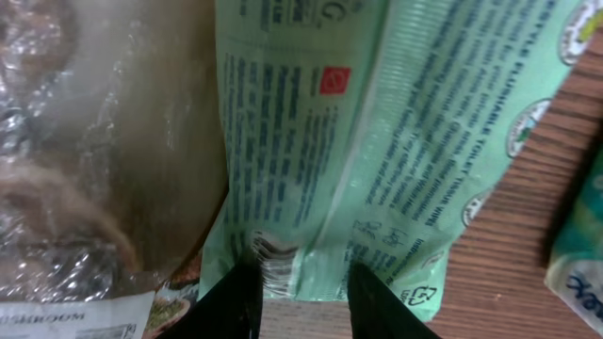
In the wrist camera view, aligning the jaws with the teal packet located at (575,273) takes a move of 8.6 centimeters right and 0.2 centimeters up.
